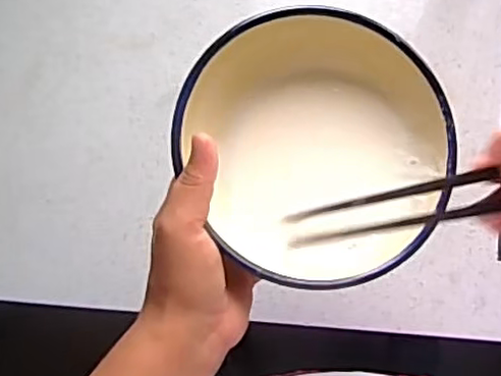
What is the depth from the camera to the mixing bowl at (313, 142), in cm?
45.8
